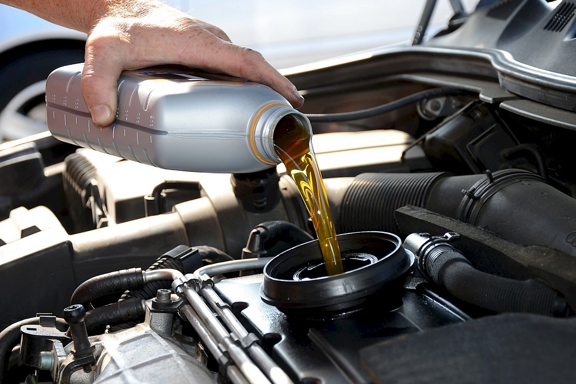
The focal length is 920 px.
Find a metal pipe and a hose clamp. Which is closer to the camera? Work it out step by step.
Metal pipe: pixel (233, 266), depth ≈ 79.0 cm
Hose clamp: pixel (426, 245), depth ≈ 70.9 cm
Compare the depths: 70.9 < 79.0
Closer: hose clamp
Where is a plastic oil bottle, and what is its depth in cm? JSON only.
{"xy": [198, 130], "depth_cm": 71.3}
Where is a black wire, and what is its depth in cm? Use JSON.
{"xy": [386, 106], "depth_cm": 105.5}
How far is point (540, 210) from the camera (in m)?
0.75
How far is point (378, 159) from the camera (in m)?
1.05
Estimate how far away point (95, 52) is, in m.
0.78
